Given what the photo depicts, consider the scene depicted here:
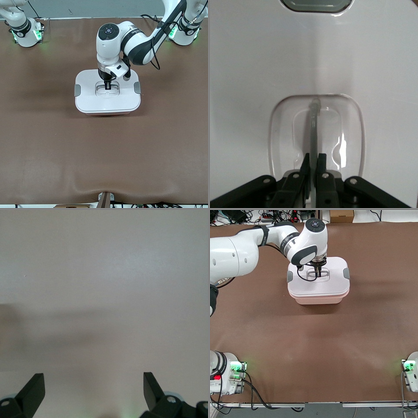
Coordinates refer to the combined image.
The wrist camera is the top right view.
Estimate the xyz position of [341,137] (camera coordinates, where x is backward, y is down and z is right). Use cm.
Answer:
(-18.0, 3.6, 2.9)

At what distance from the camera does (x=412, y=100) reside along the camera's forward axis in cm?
17.7

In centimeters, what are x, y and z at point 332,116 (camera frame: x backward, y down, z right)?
(-17.7, 1.3, 2.0)

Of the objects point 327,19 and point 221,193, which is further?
point 221,193

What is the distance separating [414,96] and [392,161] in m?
0.078

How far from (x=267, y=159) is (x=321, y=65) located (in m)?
0.114

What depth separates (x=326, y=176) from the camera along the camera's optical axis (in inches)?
4.61

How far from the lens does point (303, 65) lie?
0.169m

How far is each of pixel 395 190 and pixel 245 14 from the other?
253 millimetres

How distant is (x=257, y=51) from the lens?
0.545 feet

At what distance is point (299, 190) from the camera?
100 millimetres

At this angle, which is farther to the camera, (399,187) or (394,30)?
(399,187)

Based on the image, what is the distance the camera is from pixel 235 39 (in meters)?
0.163

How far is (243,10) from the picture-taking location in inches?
6.26

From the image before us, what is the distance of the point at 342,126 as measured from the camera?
0.586 feet

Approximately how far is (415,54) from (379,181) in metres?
0.149

